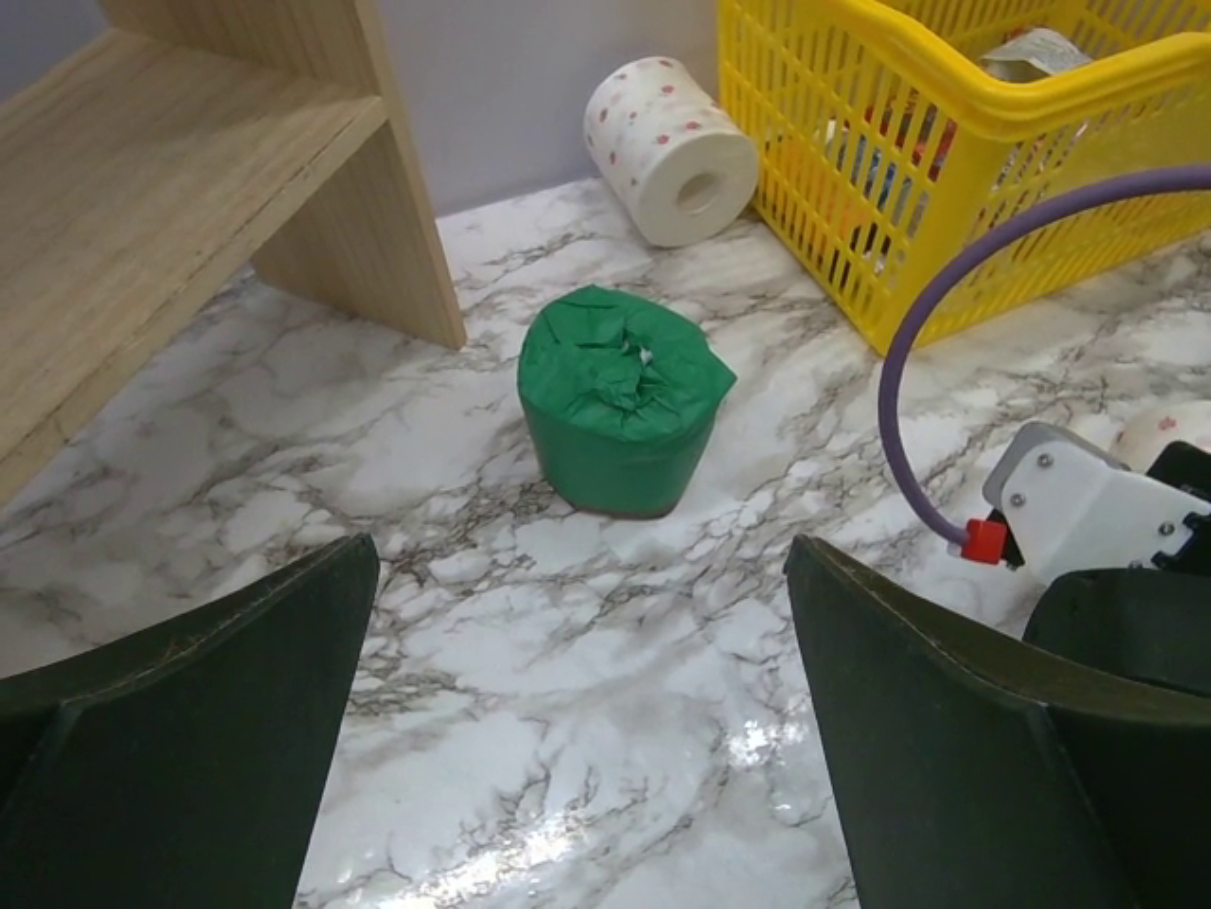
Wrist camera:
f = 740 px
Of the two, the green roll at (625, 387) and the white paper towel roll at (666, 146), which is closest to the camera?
The green roll.
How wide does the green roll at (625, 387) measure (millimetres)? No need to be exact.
Approximately 120 mm.
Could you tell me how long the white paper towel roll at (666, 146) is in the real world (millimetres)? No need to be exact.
Approximately 154 mm.
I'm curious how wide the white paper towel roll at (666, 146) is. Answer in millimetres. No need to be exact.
Approximately 102 mm.
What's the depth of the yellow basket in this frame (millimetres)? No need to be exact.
Approximately 441 mm.
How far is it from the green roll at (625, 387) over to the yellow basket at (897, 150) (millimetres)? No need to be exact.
Approximately 224 mm.
